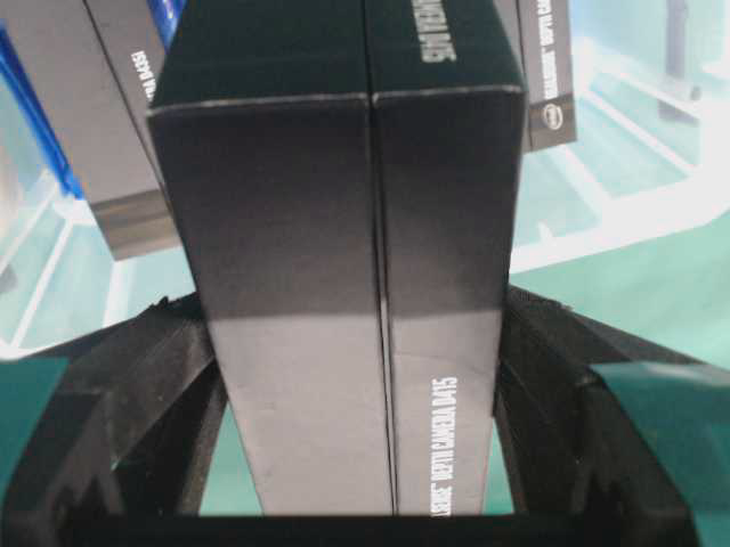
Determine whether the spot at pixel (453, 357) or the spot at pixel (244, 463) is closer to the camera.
spot at pixel (453, 357)
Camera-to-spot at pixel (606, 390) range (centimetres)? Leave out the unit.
9.5
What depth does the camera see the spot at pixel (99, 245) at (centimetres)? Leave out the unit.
35.9
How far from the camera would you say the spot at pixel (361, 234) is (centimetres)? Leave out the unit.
11.4
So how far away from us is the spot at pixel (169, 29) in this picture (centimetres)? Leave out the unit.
27.5
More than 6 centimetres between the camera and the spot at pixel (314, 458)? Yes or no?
yes
